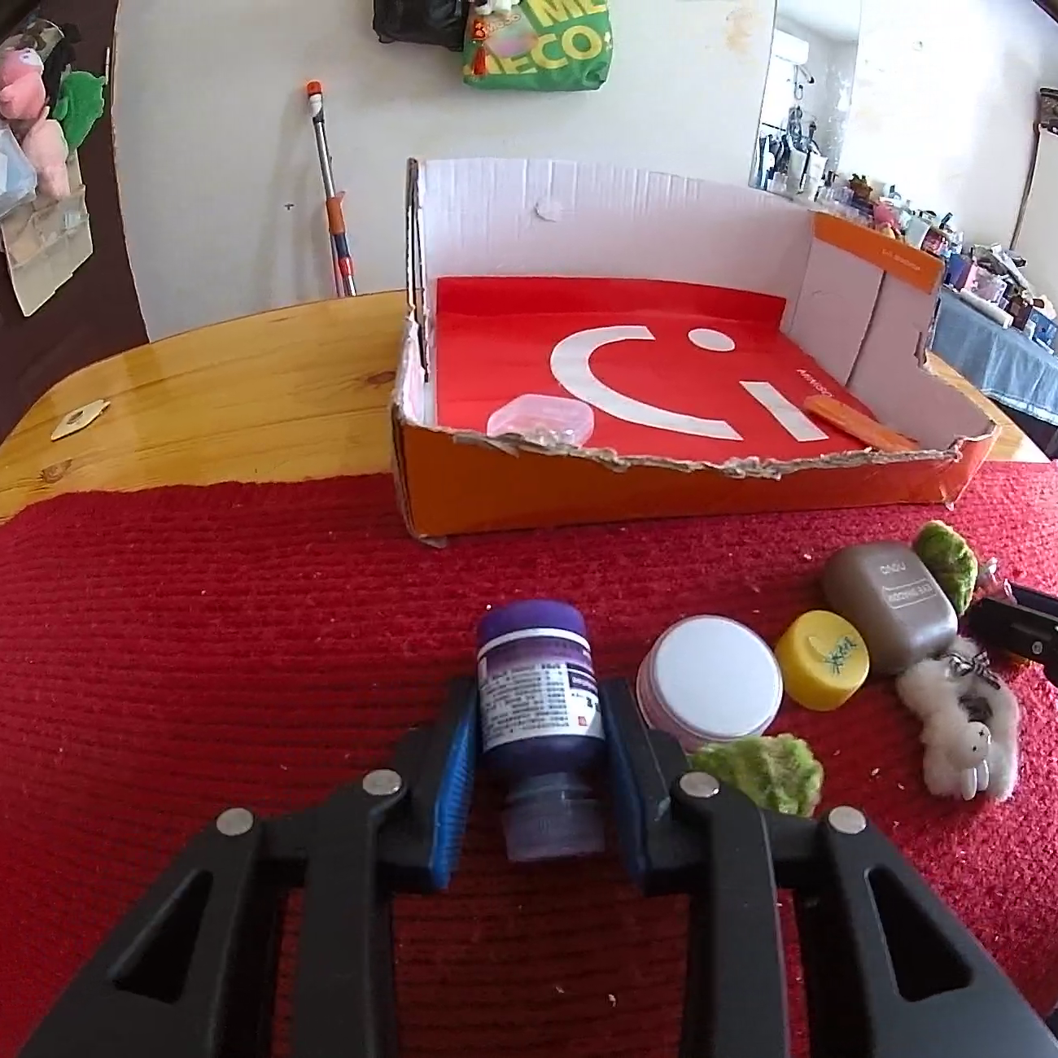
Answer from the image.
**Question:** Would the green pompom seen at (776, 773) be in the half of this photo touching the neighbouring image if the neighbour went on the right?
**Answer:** yes

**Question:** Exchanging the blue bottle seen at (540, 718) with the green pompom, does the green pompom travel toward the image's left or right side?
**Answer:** left

